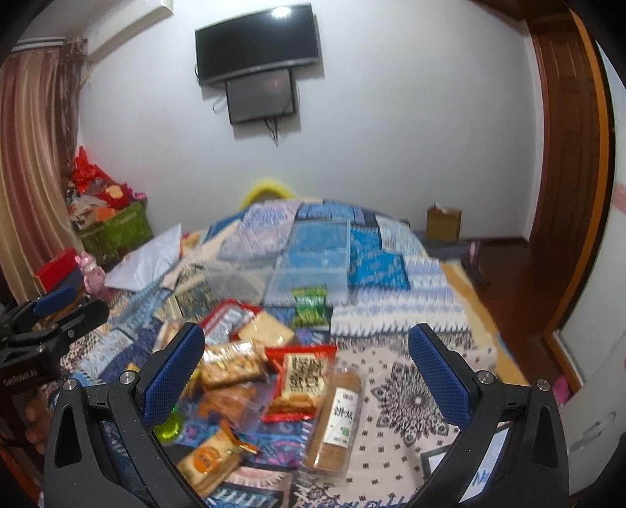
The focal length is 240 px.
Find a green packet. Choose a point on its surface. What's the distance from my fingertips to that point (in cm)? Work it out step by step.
Where the fingertips would meet: at (307, 326), depth: about 12.9 cm
Green packet: at (309, 299), depth: about 36.9 cm
Ahead = object depth - fingertip depth = 36.9 - 12.9 = 24.0 cm
Right of the fingertips: about 0.5 cm
Down from the fingertips: about 2.5 cm
Distance = sqrt(ahead^2 + right^2 + down^2) = sqrt(24.0^2 + 0.5^2 + 2.5^2) = 24.1 cm
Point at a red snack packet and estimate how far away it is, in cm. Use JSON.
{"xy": [303, 369], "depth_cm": 24.7}
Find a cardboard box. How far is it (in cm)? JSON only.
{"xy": [442, 221], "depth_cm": 119.7}
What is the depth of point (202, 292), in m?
0.498
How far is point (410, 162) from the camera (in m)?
1.320
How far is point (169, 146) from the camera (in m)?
1.331
